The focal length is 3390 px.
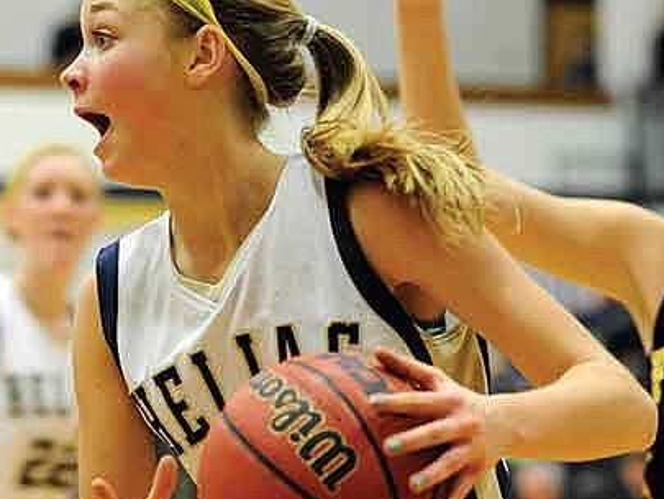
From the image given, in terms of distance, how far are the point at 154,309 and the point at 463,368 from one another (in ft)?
1.65

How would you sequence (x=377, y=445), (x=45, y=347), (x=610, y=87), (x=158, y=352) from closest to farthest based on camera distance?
1. (x=377, y=445)
2. (x=158, y=352)
3. (x=45, y=347)
4. (x=610, y=87)

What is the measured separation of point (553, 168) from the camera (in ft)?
83.0

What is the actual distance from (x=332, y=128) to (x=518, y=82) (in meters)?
22.6

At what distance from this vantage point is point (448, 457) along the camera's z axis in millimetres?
4420

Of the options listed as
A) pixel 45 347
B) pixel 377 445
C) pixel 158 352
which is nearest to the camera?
pixel 377 445

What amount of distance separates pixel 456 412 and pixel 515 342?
56 centimetres

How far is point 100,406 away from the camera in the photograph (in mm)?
5626

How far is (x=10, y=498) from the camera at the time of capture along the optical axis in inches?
416

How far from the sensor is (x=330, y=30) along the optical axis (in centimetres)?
547

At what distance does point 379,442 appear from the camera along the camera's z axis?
4.52m

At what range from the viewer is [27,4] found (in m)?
25.6

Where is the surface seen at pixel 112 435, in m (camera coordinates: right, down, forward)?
(-0.37, 0.31, 5.64)

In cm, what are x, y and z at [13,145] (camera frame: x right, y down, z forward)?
(-212, -69, 2262)

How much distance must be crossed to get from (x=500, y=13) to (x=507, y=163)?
331 centimetres

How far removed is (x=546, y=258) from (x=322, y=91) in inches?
78.1

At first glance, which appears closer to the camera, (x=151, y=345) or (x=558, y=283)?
(x=151, y=345)

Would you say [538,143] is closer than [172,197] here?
No

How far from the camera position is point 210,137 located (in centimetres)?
525

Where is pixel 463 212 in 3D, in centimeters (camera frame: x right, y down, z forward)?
(19, -5, 495)

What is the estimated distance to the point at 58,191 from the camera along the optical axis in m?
11.0

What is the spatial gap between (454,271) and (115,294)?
73 cm

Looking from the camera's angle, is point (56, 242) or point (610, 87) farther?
point (610, 87)
